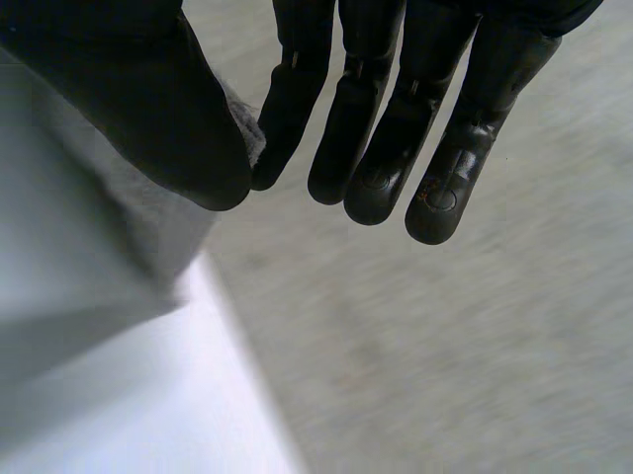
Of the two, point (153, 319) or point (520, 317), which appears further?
point (520, 317)

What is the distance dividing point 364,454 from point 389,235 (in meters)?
0.248

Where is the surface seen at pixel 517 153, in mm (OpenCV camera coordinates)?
(248, -98, 470)

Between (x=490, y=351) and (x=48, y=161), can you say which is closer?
(x=48, y=161)

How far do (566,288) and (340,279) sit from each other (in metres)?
0.254

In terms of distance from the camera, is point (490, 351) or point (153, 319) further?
point (490, 351)

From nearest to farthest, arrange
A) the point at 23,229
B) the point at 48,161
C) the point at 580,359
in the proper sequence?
the point at 23,229 → the point at 48,161 → the point at 580,359

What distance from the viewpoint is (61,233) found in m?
0.306

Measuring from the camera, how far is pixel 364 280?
0.459 meters

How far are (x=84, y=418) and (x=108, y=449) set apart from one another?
0.088 feet

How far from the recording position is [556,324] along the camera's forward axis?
430 mm

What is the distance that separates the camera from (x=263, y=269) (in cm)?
47.5

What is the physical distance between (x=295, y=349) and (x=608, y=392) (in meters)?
0.343

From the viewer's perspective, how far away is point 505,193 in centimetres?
46.1

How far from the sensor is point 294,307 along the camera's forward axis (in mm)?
464

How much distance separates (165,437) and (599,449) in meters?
0.434

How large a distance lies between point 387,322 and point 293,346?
113 millimetres

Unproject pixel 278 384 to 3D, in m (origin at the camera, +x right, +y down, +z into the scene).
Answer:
(-0.040, 0.175, 0.451)

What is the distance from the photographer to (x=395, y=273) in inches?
17.98

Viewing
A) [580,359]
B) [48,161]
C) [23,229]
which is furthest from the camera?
[580,359]

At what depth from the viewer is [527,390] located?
0.423m

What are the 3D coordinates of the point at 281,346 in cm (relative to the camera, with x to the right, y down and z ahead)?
(-3.7, 13.2, 45.8)

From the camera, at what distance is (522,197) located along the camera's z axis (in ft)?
1.504
